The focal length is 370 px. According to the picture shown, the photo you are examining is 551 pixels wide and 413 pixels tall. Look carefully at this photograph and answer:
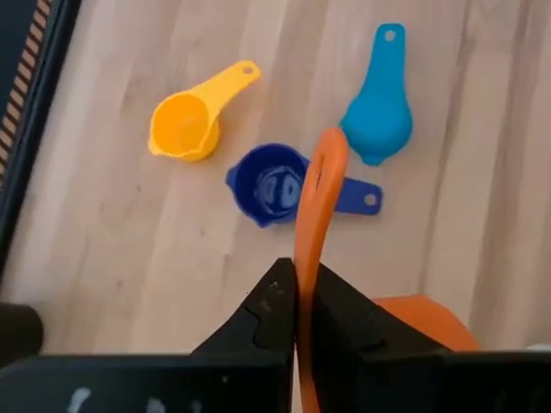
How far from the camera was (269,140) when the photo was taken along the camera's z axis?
1.326ft

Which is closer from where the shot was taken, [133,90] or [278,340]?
[278,340]

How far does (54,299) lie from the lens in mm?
443

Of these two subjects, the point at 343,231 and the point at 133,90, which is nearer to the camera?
the point at 343,231

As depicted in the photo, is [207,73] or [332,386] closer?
[332,386]

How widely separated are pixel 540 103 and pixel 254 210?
281mm

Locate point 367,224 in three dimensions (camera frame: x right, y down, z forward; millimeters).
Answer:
(90, 17, 364)

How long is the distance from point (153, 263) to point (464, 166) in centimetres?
33.8

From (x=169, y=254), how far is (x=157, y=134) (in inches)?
5.18

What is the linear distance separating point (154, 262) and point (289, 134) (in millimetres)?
207

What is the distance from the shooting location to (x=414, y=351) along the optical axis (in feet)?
0.186

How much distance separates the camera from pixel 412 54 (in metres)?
0.379

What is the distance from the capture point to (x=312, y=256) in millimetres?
90

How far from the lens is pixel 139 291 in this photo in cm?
41.5

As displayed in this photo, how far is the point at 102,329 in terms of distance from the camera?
0.420m

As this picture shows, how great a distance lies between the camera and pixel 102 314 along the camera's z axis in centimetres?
42.3

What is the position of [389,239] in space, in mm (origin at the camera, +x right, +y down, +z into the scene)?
(109, 31, 356)

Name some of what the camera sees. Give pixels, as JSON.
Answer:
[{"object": "orange measuring cup", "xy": [319, 207]}]
